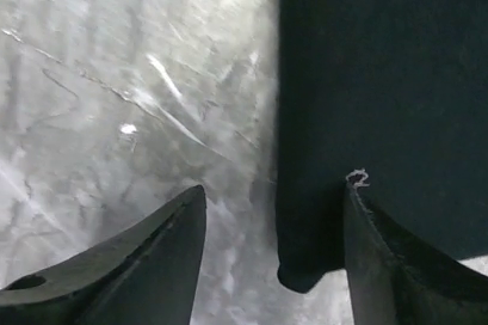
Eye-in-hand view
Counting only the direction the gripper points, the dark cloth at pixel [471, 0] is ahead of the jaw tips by 1.7 inches.
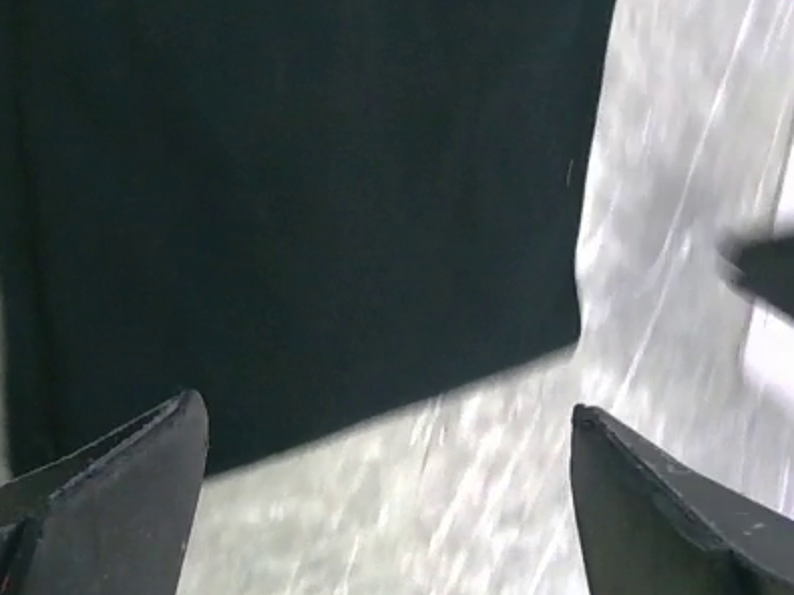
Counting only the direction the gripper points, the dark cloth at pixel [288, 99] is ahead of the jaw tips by 7.2 inches.
